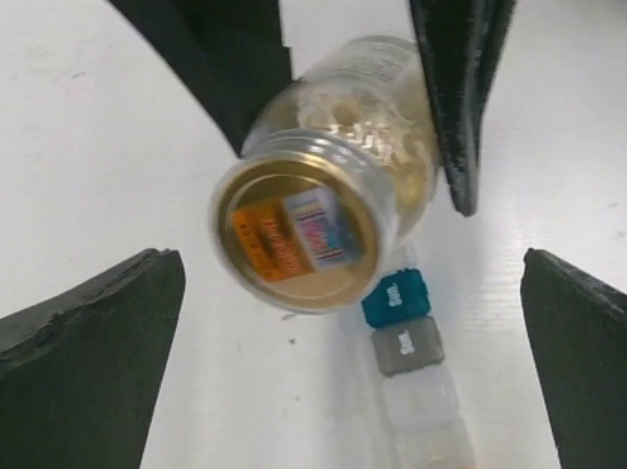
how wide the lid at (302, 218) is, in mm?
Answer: 36 millimeters wide.
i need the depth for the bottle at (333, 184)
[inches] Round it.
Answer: Looks like 5 inches.
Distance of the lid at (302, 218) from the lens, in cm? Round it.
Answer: About 12 centimeters from the camera.
